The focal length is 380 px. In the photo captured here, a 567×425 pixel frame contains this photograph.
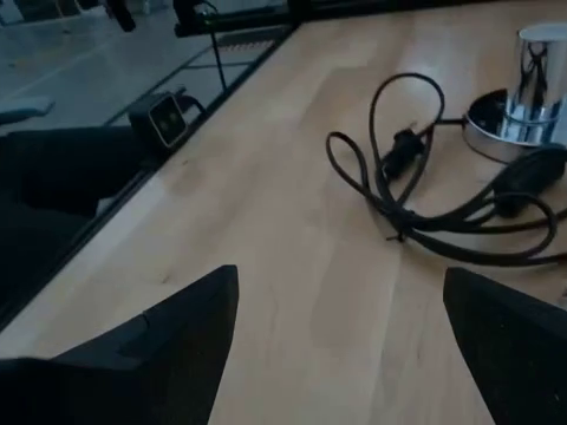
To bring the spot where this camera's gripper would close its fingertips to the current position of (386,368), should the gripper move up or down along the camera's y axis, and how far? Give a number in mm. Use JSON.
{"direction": "down", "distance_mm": 58}

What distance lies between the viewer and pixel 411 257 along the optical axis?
233 mm

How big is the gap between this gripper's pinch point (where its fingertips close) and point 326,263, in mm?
139

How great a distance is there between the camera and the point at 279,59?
0.571 meters

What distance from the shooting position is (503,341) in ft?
0.252

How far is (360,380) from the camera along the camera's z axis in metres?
0.184

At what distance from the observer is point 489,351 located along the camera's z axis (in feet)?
0.268

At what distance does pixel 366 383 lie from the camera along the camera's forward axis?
18.2 centimetres

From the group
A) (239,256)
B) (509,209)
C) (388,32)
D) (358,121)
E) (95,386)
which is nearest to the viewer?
(95,386)

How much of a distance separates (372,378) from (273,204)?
6.24 inches

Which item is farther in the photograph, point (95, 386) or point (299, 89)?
point (299, 89)

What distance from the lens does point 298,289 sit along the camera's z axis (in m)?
0.236

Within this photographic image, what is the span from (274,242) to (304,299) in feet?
0.183

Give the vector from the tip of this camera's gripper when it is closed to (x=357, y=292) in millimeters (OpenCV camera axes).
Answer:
(27, 28, 115)

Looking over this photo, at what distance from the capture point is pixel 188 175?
0.370 meters

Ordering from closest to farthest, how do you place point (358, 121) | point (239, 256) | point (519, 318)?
point (519, 318)
point (239, 256)
point (358, 121)

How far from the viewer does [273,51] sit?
2.013ft

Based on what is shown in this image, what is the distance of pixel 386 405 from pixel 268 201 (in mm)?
179

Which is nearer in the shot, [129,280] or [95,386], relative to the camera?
[95,386]

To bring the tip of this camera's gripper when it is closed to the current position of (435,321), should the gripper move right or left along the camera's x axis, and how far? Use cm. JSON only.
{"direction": "right", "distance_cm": 6.3}

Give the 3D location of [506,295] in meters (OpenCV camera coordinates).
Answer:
(0.050, 0.019, 0.082)

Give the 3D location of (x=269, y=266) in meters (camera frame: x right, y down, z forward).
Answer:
(-0.009, 0.036, 0.256)

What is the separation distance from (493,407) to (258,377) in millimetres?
137

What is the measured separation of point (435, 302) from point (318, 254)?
80mm

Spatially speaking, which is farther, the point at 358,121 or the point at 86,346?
the point at 358,121

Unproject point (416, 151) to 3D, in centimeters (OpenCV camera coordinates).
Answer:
(10.4, -4.7, 29.4)

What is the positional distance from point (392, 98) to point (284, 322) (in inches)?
11.07
